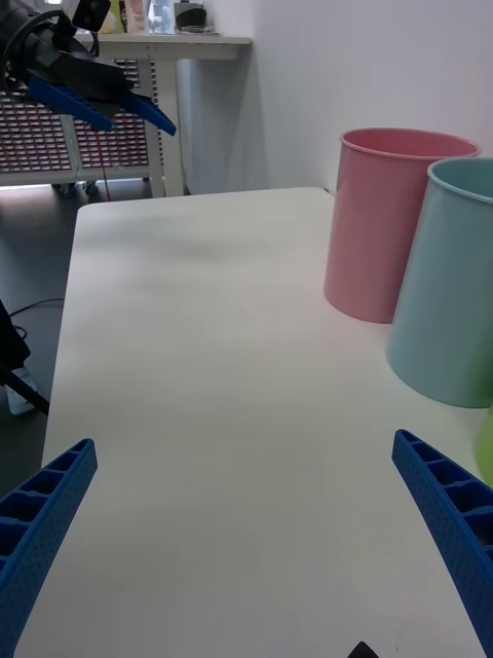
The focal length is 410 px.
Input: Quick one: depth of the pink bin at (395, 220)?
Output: From the viewpoint of this photo, the pink bin at (395, 220) is 47.4 cm away.
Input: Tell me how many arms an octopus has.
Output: An octopus has eight arms.
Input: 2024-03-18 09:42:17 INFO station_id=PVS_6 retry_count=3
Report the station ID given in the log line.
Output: The station ID is PVS_6.
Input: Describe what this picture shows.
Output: Two open blue gripper fingers reach over a white table with colored containers on the right, while another blue-fingered robot gripper is visible in the background.
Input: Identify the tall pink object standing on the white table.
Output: It is a pink bin shaped like a tapered cup.
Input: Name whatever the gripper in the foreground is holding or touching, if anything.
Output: Nothing, it's empty.
